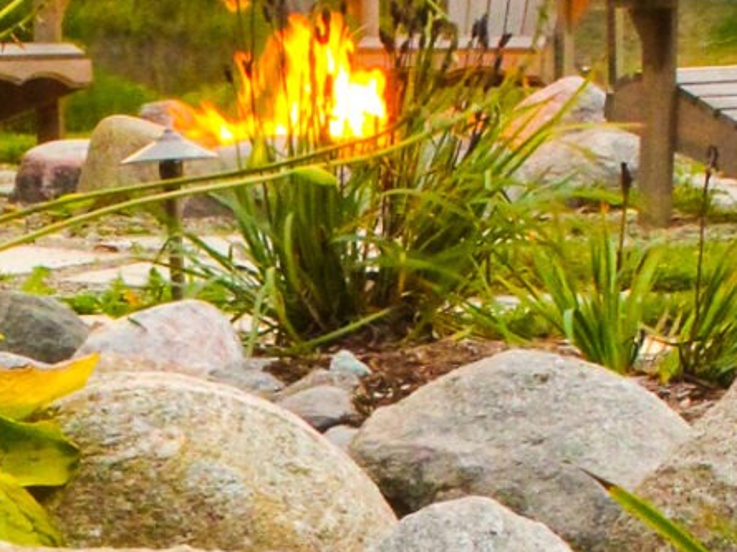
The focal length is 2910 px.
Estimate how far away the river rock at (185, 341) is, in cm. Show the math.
Edge pixels: (128, 327), (242, 341)
Real span ≈ 26.1 cm
Apparent span = √((242 - 128)² + (341 - 327)²) = 115 px
Depth = focal length · real span / apparent span = 2910 · 26.1 / 115 = 660.4 cm
